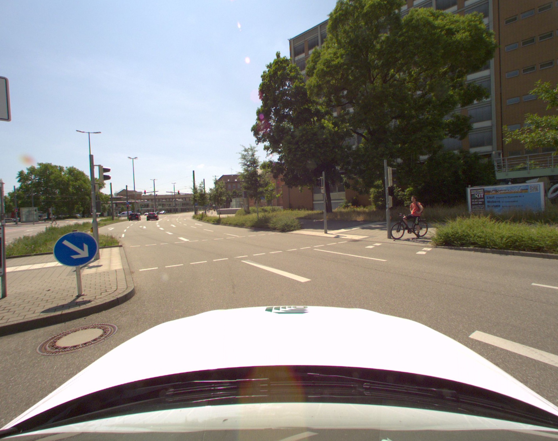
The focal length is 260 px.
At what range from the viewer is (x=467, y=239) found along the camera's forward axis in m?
8.54

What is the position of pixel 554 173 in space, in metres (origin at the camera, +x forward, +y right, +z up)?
(13.98, 15.15, 2.54)

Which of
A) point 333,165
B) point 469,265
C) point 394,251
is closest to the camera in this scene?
point 469,265

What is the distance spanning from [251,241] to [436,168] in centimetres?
1510

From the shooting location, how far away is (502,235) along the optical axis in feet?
25.6

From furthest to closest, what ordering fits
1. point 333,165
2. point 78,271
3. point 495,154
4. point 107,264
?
point 333,165, point 495,154, point 107,264, point 78,271

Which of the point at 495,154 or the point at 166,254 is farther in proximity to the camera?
the point at 495,154

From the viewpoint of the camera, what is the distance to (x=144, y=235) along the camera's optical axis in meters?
18.0

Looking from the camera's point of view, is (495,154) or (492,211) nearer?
(492,211)

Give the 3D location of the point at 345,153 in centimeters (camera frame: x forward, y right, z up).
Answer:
(1997, 513, 520)

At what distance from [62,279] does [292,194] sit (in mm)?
39216

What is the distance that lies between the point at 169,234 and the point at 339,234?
11778 mm

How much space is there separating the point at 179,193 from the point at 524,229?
198 ft

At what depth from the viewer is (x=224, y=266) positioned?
23.7 feet

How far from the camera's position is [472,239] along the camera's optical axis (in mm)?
8316

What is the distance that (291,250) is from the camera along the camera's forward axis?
31.8 feet

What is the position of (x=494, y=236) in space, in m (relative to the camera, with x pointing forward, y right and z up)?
(7.90, 6.60, -0.46)

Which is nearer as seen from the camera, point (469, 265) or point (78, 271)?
point (469, 265)

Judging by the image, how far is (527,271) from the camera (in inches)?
224

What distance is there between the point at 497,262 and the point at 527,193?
36.7 ft

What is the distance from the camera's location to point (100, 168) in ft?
29.0

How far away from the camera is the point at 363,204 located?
35736 millimetres

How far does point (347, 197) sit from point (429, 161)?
1862cm
